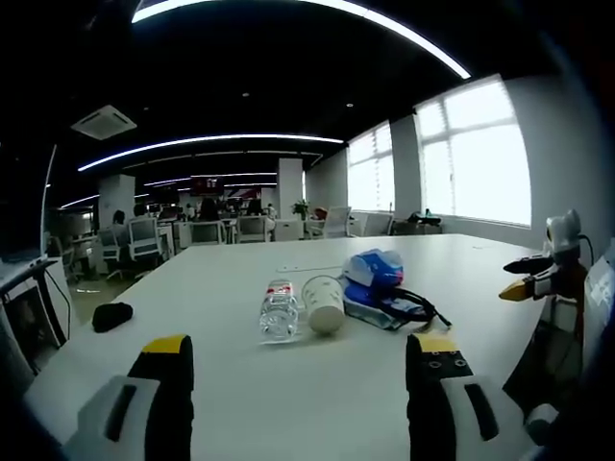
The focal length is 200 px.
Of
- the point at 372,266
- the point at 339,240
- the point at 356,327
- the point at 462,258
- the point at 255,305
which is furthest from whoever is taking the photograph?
the point at 339,240

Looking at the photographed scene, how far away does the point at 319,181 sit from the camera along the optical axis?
546.6 centimetres

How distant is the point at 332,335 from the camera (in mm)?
288

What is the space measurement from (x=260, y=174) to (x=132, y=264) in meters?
3.769

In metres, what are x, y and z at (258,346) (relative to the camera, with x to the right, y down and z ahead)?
(-0.065, 0.147, 0.261)

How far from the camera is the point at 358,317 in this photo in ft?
1.081

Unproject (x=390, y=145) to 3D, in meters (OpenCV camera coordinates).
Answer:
(1.538, -1.752, 3.079)

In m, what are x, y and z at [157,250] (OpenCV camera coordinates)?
(-2.256, 0.098, 2.522)

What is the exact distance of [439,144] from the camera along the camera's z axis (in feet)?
6.848

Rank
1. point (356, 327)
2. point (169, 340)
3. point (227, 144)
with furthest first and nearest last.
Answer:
point (227, 144)
point (356, 327)
point (169, 340)

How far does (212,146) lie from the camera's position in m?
3.965

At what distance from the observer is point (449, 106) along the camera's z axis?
1.727 m

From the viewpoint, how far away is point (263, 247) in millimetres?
1014

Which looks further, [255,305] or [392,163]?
[392,163]

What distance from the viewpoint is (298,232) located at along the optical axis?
3257mm

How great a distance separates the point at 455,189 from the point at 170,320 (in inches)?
112.15

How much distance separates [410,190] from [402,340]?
2.972 metres

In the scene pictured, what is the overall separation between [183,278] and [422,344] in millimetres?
625

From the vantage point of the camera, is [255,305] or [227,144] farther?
[227,144]

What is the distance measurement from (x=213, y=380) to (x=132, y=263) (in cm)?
360.9

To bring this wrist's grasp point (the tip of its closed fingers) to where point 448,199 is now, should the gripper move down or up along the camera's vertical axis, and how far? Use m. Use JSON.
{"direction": "up", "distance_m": 0.629}

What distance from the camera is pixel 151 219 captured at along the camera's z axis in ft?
7.854

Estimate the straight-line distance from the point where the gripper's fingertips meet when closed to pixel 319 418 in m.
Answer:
0.120

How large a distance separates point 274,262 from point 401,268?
430 millimetres

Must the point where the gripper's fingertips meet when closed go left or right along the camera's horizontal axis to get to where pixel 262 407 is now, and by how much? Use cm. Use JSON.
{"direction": "left", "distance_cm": 4.0}

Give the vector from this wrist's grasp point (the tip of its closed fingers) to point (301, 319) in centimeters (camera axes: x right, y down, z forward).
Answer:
(-0.3, 8.2, 21.6)

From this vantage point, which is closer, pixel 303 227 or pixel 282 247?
pixel 282 247
